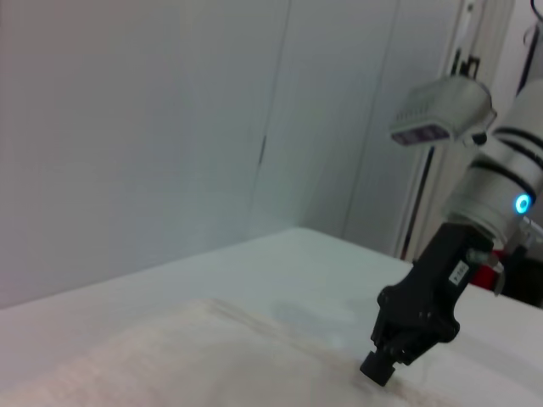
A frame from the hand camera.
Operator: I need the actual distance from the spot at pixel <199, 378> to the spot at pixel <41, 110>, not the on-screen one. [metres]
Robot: Close to 0.251 metres.
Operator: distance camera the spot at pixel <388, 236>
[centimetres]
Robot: Roughly 133.3 centimetres from the viewpoint.
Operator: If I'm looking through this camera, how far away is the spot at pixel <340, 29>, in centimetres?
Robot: Estimated at 81.1 centimetres.
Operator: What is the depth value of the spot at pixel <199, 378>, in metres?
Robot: Roughly 0.404 metres.
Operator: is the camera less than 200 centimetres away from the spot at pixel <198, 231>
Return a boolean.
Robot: True
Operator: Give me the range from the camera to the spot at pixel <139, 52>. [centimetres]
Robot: It's about 49.1 centimetres away.
